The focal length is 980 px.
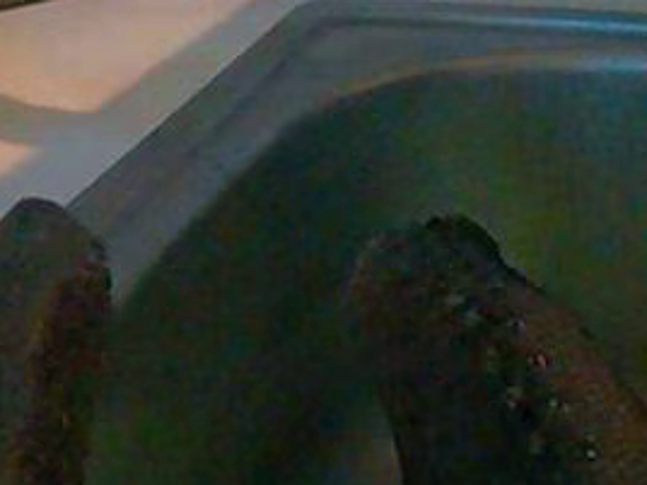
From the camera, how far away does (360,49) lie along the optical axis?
38.3 centimetres

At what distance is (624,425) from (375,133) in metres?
0.290

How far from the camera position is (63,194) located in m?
0.283

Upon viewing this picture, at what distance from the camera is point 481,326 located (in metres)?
0.082

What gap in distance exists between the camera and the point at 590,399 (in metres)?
0.073

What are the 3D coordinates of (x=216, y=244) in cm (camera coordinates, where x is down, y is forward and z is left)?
(0.1, 28.3, 3.2)

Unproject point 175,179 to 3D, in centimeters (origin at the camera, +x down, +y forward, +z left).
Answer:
(-1.9, 28.9, 4.5)

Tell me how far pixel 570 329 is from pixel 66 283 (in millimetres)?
43

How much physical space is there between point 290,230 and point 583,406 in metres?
0.250

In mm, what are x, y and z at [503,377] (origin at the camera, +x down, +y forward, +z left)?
(10, 77, -13)

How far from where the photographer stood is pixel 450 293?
0.087 metres

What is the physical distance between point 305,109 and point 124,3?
15.7 centimetres

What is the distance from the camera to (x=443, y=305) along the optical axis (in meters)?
0.088

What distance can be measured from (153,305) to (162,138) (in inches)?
3.20

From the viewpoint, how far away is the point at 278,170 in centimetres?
31.8

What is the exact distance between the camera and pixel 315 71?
1.201 ft

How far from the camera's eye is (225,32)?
1.336 feet
